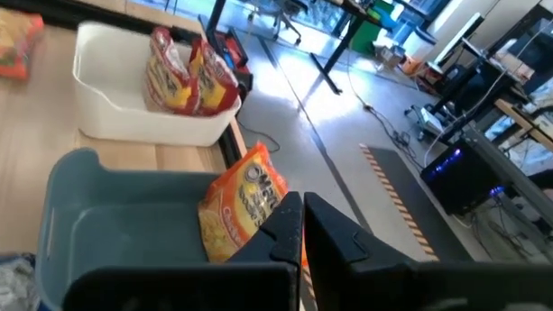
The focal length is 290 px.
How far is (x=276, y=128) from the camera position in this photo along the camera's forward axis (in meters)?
2.108

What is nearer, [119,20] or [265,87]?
[119,20]

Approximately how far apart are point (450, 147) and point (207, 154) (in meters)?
2.698

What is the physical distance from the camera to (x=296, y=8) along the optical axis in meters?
3.300

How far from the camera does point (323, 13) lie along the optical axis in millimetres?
3654

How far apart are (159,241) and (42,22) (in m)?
0.389

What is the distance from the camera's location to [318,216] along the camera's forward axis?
83 millimetres

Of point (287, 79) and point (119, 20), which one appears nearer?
point (119, 20)

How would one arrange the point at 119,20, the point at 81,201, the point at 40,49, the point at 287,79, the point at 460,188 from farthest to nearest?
the point at 287,79 > the point at 460,188 > the point at 119,20 > the point at 40,49 > the point at 81,201

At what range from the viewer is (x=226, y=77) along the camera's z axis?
1.275ft

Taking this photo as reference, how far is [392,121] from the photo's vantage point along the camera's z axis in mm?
3212

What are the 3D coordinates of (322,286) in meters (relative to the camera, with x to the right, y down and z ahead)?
(0.013, 0.036, 0.080)

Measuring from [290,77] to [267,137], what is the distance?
40.98 inches

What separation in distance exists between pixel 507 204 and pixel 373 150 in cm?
157.5

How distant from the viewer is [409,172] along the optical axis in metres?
2.577

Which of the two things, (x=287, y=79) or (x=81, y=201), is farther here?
(x=287, y=79)

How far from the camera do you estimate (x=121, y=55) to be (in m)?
0.406

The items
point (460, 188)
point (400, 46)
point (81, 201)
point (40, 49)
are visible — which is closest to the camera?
point (81, 201)

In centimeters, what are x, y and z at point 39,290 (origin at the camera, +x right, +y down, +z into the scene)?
(-14.0, 8.0, 17.3)

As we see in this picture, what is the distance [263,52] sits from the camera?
2.940 meters

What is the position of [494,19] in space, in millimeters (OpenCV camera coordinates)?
(2917, -1822, 3826)

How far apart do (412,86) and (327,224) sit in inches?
198.46

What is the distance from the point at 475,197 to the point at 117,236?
104.11 inches
